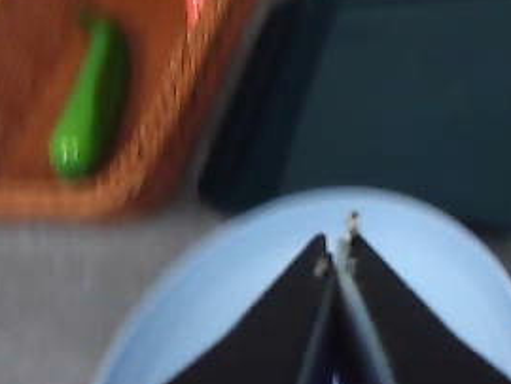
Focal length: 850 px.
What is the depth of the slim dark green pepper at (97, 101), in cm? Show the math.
True size ≈ 3.2 cm
Edge pixels: (71, 94), (122, 108)
Apparent size = √((122 - 71)² + (108 - 94)²) = 53 px
Distance = focal length · true size / apparent size = 850 · 3.2 / 53 = 51.3 cm
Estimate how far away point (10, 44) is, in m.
0.564
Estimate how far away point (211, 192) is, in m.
0.458
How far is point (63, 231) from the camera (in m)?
0.492
